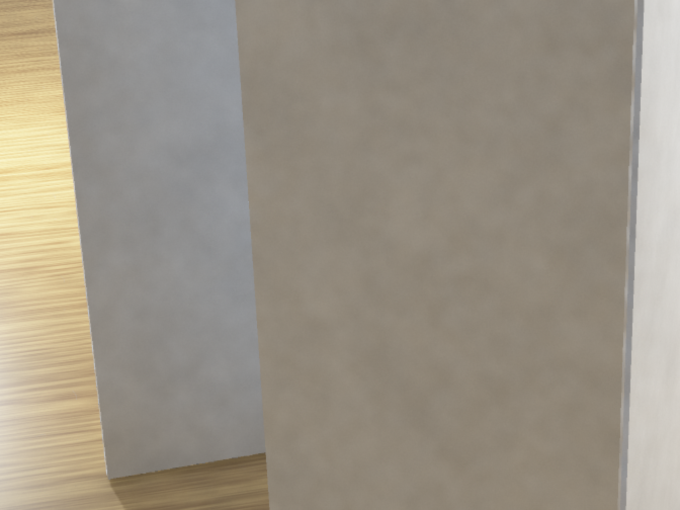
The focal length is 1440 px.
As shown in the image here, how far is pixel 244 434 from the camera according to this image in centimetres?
119.8

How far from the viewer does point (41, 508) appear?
114.5 centimetres

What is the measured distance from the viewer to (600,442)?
2.824 feet

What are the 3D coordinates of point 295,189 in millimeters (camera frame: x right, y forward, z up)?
(-27, 885, 40)

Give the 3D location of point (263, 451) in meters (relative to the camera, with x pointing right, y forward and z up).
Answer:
(-0.064, 1.208, -0.165)

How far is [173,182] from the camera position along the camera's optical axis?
43.53 inches

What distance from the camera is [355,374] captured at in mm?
915

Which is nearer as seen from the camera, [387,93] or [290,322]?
[387,93]

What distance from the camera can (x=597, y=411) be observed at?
0.854m

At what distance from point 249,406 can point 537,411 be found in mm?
375

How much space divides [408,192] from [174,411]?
0.400 metres

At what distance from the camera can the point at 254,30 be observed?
857 mm

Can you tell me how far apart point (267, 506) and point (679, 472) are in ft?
1.044

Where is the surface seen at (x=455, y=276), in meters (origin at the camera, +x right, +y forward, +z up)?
(0.069, 0.861, -0.013)

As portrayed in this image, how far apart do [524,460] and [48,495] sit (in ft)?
1.481

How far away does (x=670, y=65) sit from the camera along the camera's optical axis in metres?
0.851

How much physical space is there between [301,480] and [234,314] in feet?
0.749

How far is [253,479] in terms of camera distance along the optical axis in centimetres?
117.4

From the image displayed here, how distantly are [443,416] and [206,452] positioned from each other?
0.349 m
